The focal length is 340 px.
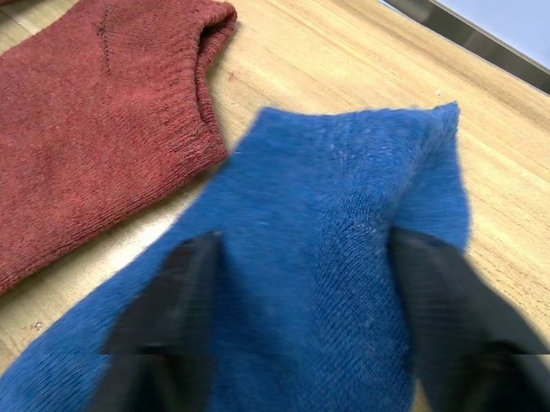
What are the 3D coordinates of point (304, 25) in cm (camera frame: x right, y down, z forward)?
(1.4, -8.3, 15.5)

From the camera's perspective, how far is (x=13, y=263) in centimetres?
10.6

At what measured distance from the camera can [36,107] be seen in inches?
5.03

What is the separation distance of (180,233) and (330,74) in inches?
3.73

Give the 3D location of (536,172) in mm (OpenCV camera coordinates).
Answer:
(102, -12, 129)

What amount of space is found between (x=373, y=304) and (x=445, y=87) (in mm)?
110

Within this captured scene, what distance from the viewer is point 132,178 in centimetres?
11.6

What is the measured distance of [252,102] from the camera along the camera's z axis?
13.7 cm

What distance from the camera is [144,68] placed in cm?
13.6

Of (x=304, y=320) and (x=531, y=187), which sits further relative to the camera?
(x=531, y=187)

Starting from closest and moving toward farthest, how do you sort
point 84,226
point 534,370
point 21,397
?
1. point 534,370
2. point 21,397
3. point 84,226

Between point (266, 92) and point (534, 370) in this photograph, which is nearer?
point (534, 370)

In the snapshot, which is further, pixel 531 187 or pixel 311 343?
pixel 531 187

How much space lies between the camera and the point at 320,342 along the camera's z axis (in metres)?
0.08

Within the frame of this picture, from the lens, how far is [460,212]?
0.10 meters

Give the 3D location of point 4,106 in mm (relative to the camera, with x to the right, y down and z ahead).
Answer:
(-106, -38, 129)

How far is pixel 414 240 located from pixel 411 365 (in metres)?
0.03

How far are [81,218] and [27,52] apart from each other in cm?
8.5

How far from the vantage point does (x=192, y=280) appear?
7.3 centimetres

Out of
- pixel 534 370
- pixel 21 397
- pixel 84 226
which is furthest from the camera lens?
pixel 84 226

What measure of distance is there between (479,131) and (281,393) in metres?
0.12

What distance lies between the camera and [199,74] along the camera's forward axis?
0.443 ft
